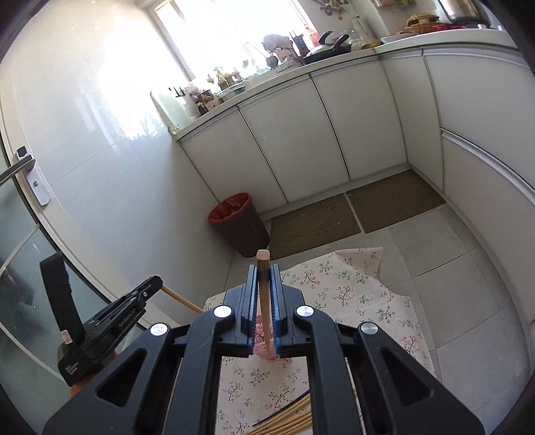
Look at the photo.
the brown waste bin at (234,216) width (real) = 218 millimeters.
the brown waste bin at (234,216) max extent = 366 millimeters.
